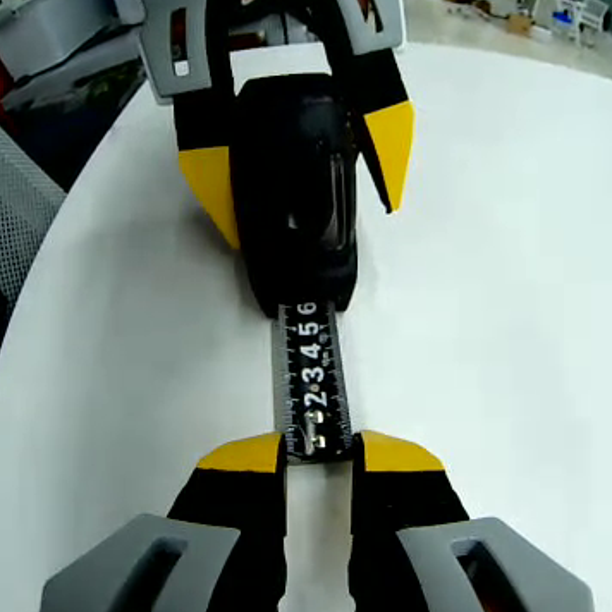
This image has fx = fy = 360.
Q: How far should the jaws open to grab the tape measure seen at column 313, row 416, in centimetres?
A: 2.4 cm
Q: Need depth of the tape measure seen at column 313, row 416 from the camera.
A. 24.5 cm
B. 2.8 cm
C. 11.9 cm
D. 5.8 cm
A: C. 11.9 cm
